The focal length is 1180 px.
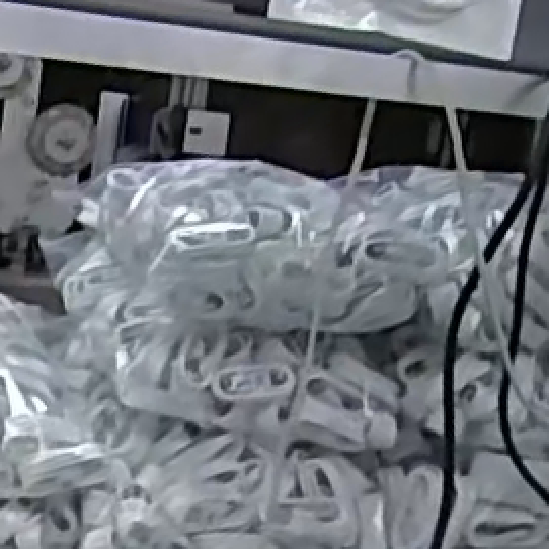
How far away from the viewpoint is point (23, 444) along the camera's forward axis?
837 mm

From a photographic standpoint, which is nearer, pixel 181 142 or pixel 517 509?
pixel 517 509

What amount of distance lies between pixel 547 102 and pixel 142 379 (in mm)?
356

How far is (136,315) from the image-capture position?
934 millimetres

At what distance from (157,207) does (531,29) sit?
12.88 inches

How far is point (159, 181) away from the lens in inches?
39.62

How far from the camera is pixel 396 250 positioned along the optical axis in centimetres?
91.8

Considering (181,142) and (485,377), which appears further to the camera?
(181,142)

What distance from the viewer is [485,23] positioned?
0.673 meters

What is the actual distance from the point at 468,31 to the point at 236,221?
0.280 metres

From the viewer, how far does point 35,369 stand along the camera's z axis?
0.889 meters

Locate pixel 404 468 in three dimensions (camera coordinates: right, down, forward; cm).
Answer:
(10.1, 15.2, 96.0)

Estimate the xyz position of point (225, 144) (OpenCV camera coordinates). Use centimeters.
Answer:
(-10.0, -26.8, 243.4)

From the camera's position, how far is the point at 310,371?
91.7 centimetres

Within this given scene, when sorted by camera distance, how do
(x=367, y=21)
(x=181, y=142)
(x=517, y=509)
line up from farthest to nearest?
1. (x=181, y=142)
2. (x=517, y=509)
3. (x=367, y=21)

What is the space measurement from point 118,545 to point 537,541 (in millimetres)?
331

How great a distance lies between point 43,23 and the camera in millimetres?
1388

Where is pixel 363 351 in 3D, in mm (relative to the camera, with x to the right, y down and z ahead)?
(73, 63, 992)

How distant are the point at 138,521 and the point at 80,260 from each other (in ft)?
1.033

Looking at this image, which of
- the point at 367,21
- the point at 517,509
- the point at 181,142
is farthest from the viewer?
the point at 181,142

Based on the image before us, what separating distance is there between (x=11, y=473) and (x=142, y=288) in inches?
7.41

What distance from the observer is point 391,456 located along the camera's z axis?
3.218ft

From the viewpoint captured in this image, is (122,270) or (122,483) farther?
(122,270)
